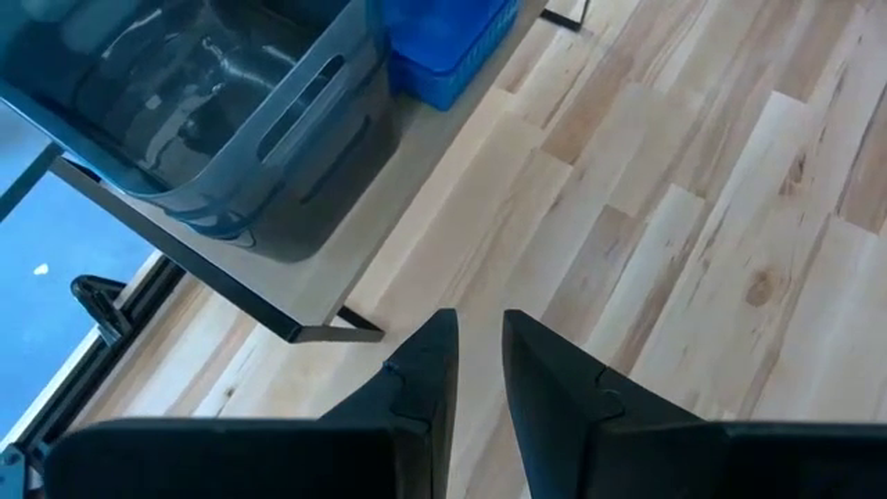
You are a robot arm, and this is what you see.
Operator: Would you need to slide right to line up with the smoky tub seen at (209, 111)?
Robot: No.
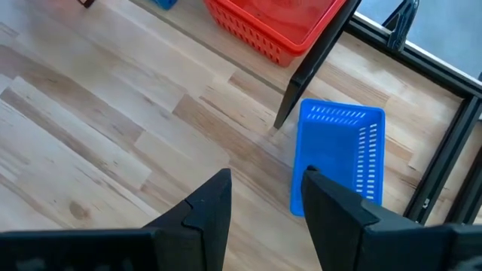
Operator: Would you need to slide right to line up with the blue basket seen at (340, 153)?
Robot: Yes.
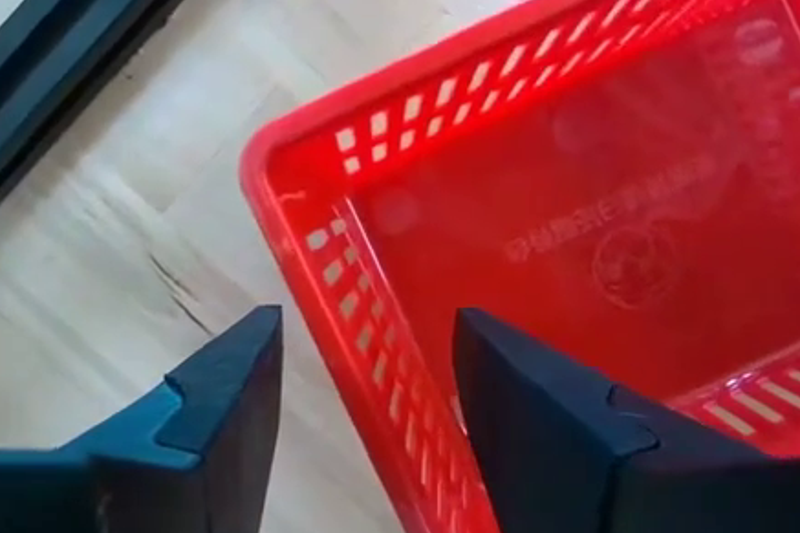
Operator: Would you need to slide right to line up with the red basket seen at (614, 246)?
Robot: Yes.
